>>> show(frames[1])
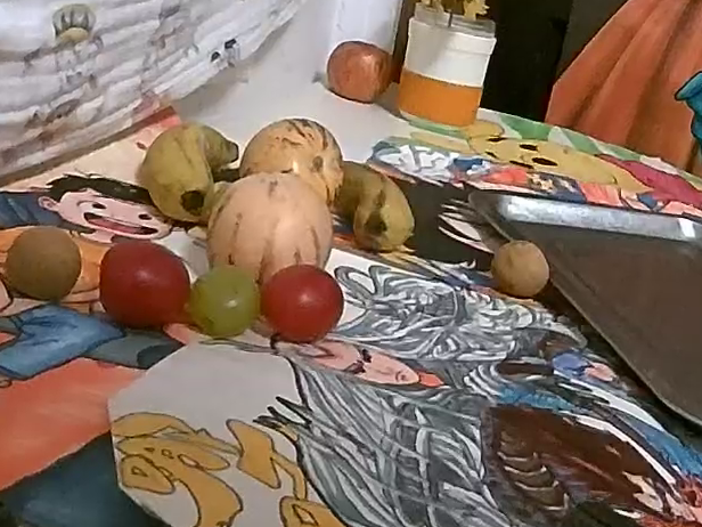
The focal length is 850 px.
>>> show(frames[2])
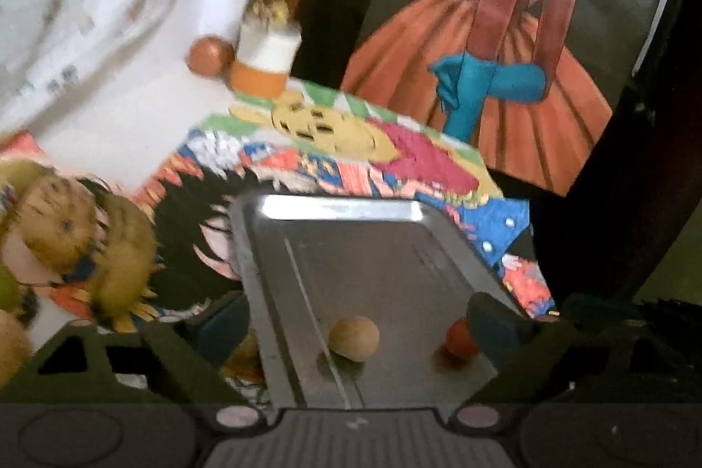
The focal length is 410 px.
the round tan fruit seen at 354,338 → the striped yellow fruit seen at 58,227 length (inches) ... 7.0
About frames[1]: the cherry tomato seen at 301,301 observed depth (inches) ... 11.9
